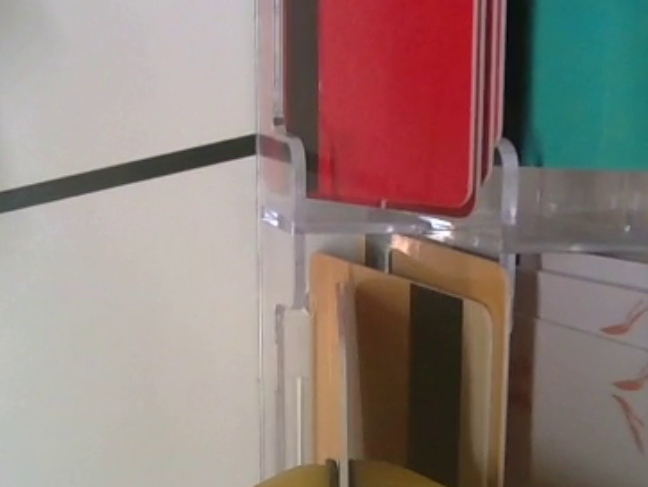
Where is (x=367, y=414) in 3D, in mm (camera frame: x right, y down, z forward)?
(7, 27, 114)

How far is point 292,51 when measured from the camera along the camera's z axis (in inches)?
4.84

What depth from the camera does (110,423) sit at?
0.457 ft

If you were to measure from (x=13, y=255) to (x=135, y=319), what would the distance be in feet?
0.084

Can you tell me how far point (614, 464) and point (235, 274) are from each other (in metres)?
0.077

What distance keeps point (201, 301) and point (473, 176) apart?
0.225 feet

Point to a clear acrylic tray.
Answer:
(276,167)

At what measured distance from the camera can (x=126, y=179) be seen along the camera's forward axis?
13.3 cm

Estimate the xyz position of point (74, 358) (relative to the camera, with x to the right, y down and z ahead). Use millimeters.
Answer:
(-48, 22, 137)

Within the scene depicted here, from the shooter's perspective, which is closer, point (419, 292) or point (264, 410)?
point (419, 292)

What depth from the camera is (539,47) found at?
8.9cm

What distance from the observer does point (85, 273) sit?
135 mm

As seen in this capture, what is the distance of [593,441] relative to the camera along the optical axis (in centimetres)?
8.7

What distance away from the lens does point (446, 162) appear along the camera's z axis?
91 millimetres

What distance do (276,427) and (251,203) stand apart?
0.045m

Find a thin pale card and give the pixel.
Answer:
(344, 428)

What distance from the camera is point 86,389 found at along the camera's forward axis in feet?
0.453

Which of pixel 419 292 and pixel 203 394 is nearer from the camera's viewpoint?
pixel 419 292

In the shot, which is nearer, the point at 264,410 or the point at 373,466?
the point at 373,466
